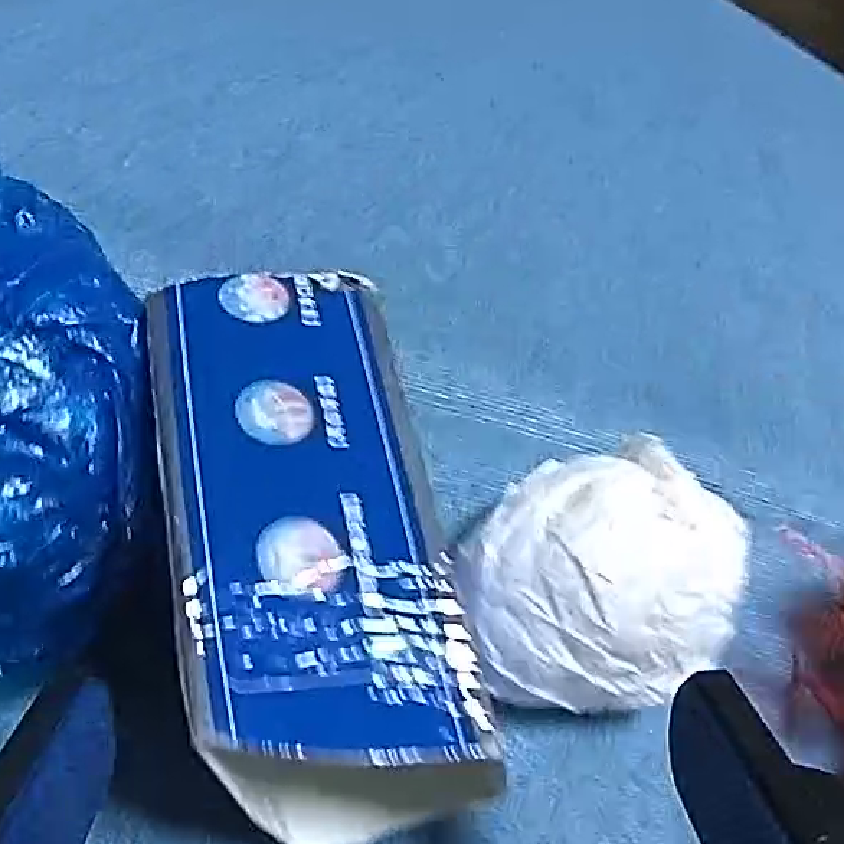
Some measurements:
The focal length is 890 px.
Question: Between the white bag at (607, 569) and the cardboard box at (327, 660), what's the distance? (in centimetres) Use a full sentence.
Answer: The segment joining the white bag at (607, 569) and the cardboard box at (327, 660) has a length of 6.1cm.

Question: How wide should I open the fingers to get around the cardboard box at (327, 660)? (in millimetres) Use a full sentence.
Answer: The real width of the cardboard box at (327, 660) is roughly 38mm.

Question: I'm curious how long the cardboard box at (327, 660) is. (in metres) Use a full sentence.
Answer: From one end to the other, the cardboard box at (327, 660) is roughly 0.099m.

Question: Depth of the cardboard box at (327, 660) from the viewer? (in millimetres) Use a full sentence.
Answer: The camera is separated from the cardboard box at (327, 660) by 112mm.

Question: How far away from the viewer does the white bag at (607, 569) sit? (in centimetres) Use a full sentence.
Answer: The distance from the camera to the white bag at (607, 569) is 15.0cm.

